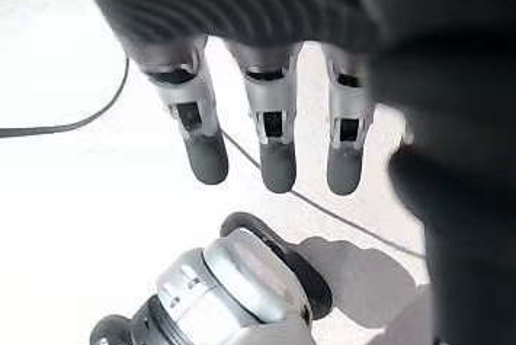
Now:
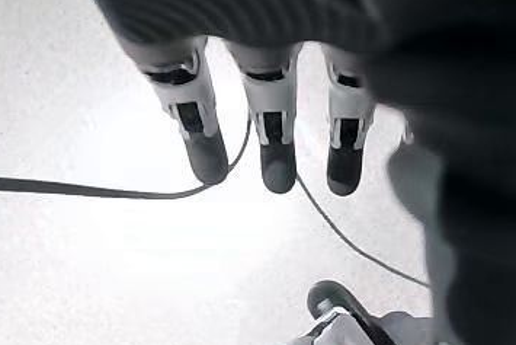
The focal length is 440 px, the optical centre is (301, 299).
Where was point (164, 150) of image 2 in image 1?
[38, 94]
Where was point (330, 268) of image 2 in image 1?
[239, 200]
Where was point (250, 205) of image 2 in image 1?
[144, 144]
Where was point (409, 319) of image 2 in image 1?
[322, 239]
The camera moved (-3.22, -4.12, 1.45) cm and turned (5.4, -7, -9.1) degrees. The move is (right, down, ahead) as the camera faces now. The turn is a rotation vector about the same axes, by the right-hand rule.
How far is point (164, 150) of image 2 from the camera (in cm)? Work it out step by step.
In image 1: (38, 94)
Lens distortion: too large to triangulate
Depth by eye ≈ 61.8 cm
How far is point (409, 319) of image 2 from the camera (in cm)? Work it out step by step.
In image 1: (322, 239)
Lens distortion: small
Corrected for the turn = (322, 239) rotated by (-5.4, 7, 9.1) degrees = (382, 289)
Parallax in y = 289 - 319 = -30 px
Pixels from centre = 289 - 299 = -10 px
Depth = (focal length × move down - pixels from centre × move ahead) / parallax = (440 × (-4.12) - (-10) × 1.45) / (-30) = (-1812.8 - (-14.5)) / (-30) = -1798.3 / (-30) = 59.9 cm
